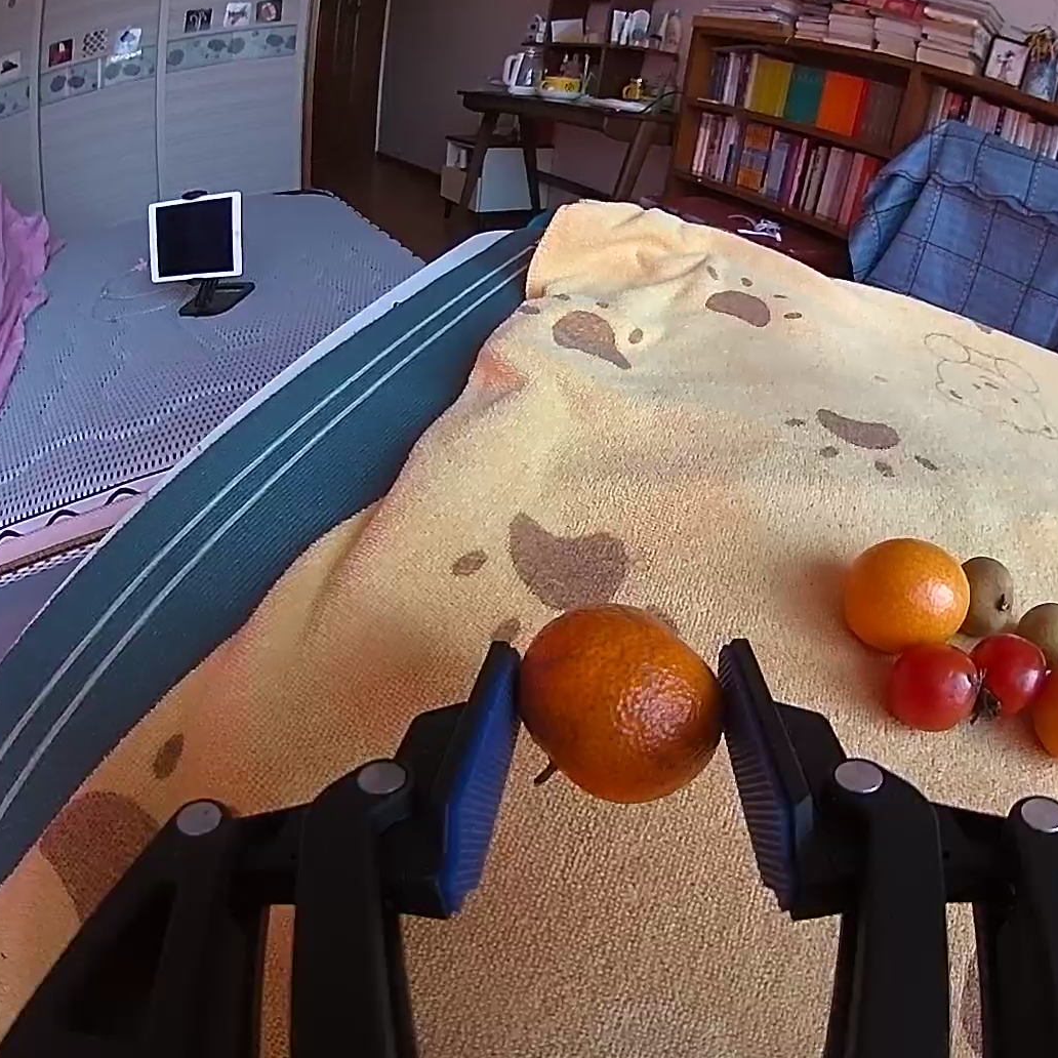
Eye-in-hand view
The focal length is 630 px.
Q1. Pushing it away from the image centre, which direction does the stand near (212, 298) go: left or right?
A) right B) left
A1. B)

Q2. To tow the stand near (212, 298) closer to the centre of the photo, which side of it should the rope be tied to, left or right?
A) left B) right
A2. B)

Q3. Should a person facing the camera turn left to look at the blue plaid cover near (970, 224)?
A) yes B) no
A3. A)

